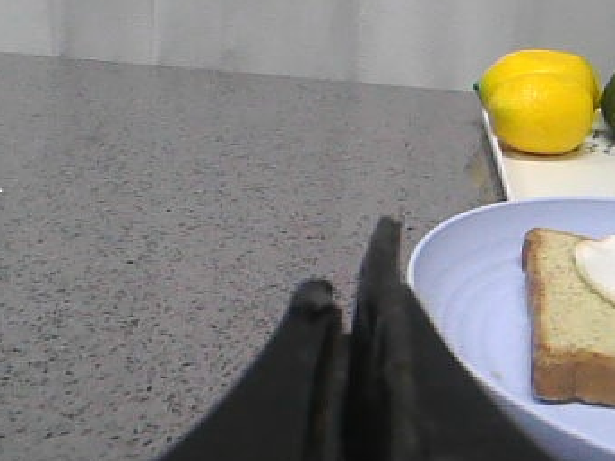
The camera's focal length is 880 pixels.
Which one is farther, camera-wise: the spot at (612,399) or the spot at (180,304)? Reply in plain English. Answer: The spot at (180,304), I'd say.
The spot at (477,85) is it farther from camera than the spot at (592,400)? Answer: Yes.
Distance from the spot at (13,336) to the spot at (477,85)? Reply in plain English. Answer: The distance is about 42.0 cm.
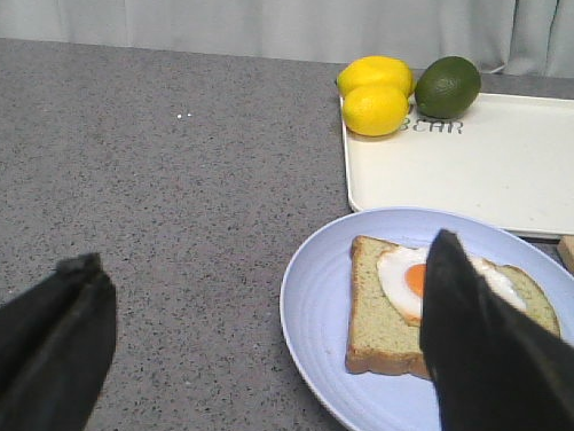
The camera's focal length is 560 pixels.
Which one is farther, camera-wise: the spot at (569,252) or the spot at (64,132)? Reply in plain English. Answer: The spot at (64,132), I'd say.
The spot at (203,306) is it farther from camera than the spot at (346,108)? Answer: No.
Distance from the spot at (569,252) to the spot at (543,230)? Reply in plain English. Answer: The distance is about 3.2 cm.
